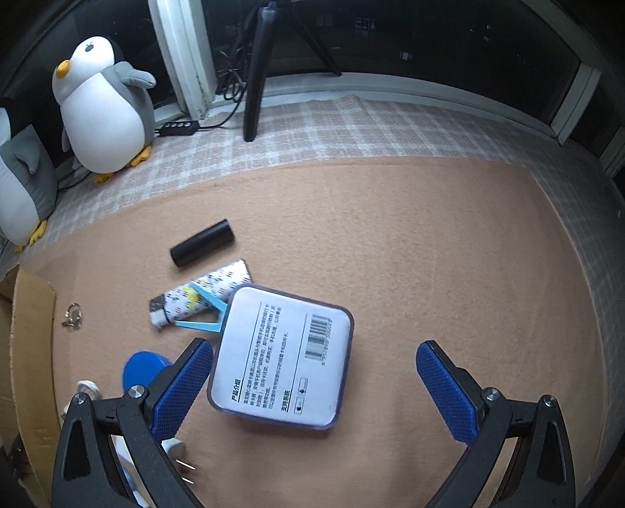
Judging by eye, pixel (190, 186) is 0.204 m from the camera.
Looking through the camera, the white charger plug @ (176, 449) is about 0.104 m away.
The camera is separated from the tripod leg @ (256, 70) by 0.176 m.
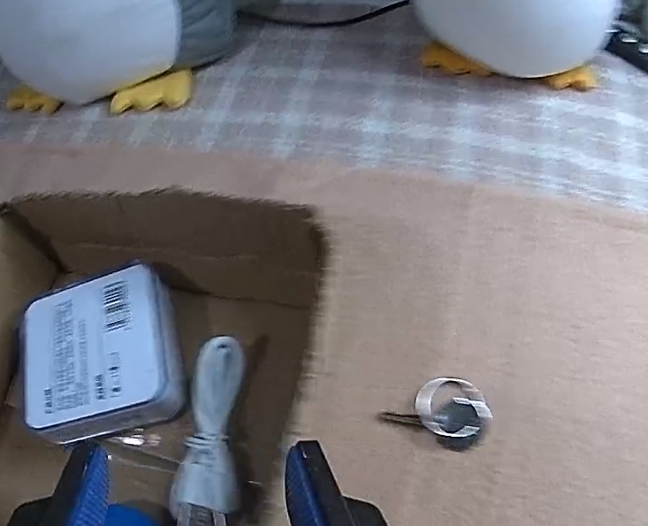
Judging by eye, pixel (615, 355) is 0.213 m from the camera.
Looking through the camera, pixel (374, 425) is about 0.213 m away.
The camera is separated from pixel (472, 14) by 0.262 m.
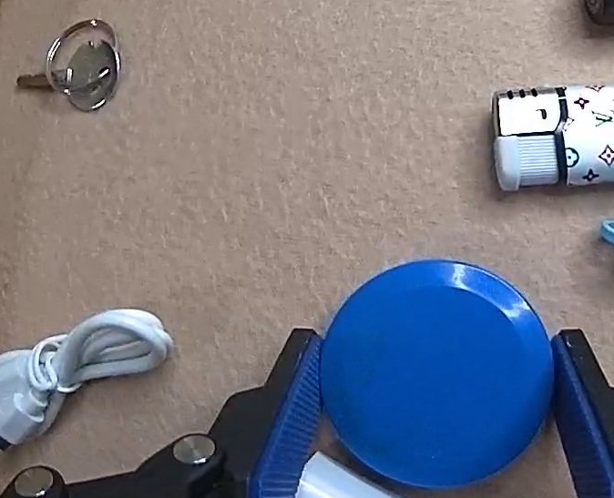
Judging by eye, pixel (386, 312) is 0.114 m from the camera.
Looking through the camera, pixel (301, 183) is about 0.136 m away.
The camera is separated from the round blue lid @ (437, 373) by 0.110 m.
